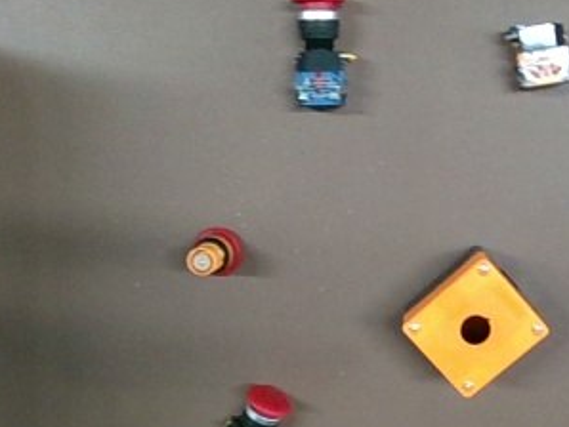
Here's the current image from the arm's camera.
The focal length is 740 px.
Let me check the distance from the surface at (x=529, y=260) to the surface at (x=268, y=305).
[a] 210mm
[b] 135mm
a
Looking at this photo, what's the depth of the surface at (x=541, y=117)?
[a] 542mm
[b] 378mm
a
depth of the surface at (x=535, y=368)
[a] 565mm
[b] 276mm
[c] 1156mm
a
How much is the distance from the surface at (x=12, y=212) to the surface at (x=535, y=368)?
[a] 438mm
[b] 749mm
a
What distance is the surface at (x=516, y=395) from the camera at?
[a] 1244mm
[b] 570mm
b
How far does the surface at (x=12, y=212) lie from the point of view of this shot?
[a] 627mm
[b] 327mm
a
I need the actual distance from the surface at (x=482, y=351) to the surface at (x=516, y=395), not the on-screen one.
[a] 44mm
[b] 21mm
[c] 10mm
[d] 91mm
d
